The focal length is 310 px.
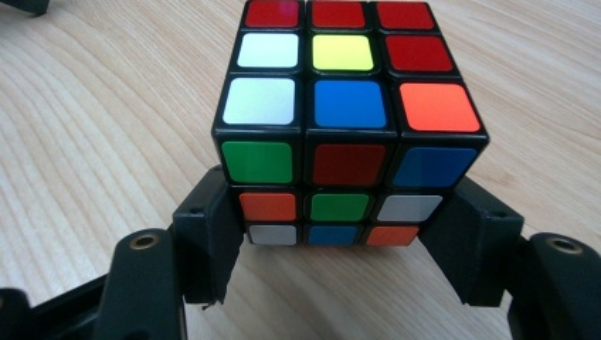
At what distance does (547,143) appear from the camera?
15.0 centimetres

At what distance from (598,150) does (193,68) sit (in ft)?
0.694

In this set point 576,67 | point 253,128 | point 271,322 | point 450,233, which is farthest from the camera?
point 576,67

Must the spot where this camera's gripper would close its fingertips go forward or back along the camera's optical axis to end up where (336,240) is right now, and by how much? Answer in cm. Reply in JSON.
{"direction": "back", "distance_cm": 2.4}

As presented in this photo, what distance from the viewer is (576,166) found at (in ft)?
0.471

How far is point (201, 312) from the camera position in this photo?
104 mm

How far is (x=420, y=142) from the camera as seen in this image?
5.5 cm

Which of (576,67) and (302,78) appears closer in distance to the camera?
(302,78)

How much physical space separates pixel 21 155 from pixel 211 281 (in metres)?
0.129

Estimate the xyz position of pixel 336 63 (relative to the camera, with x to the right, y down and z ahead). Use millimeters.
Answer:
(8, -22, 64)

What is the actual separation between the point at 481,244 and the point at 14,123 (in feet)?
0.642

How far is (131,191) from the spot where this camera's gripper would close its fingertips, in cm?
8.1

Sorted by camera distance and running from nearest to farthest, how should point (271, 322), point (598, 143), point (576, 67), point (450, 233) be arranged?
point (450, 233)
point (271, 322)
point (598, 143)
point (576, 67)

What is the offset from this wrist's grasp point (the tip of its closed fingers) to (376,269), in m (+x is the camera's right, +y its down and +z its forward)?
(0.019, 0.030, 0.001)

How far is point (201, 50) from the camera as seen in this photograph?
18.1cm

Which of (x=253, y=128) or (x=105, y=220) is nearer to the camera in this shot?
(x=253, y=128)

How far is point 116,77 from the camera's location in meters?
0.166

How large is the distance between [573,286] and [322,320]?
7.3 cm

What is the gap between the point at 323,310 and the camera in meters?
0.105

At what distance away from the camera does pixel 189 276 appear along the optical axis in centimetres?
6.7

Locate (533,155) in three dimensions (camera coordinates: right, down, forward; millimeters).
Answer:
(112, -7, 146)

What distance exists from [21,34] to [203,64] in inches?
4.48

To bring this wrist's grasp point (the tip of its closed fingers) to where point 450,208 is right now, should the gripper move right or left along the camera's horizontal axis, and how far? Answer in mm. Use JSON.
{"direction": "right", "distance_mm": 27}

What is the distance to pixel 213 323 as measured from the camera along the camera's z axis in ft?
0.335

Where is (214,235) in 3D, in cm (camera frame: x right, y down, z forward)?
(-1.8, 1.4, 6.6)

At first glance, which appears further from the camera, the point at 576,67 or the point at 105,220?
the point at 576,67
